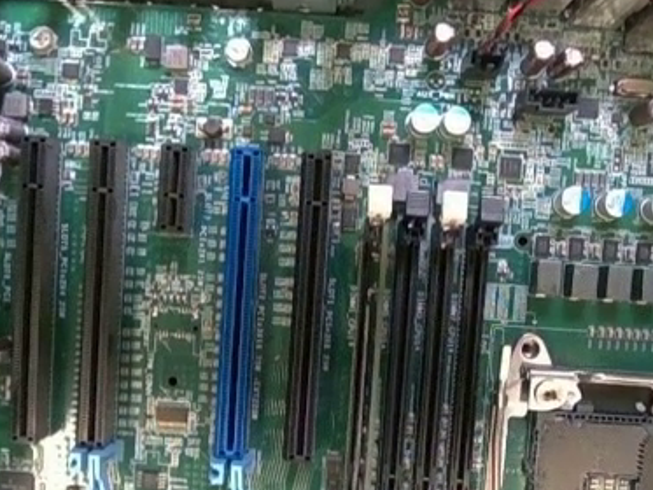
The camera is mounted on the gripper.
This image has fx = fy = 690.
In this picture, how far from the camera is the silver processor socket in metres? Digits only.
0.204
